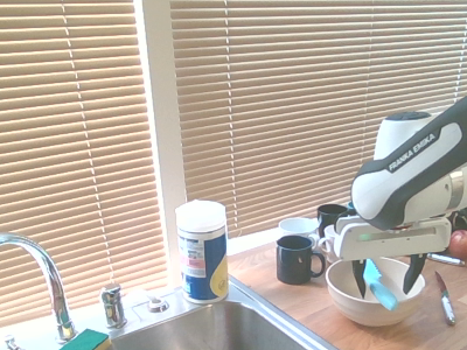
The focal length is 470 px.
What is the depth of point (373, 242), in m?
0.81
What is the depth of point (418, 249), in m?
0.82
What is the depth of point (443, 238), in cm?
81.1
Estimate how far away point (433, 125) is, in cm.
52.6
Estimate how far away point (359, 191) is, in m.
0.65
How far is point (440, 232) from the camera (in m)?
0.81
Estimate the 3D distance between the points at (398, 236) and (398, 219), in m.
0.19
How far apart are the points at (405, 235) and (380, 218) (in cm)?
20.5
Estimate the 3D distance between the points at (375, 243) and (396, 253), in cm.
4.7
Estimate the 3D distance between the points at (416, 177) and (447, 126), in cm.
7.2
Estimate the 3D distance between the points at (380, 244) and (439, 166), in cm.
30.3
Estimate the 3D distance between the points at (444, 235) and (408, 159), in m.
0.30
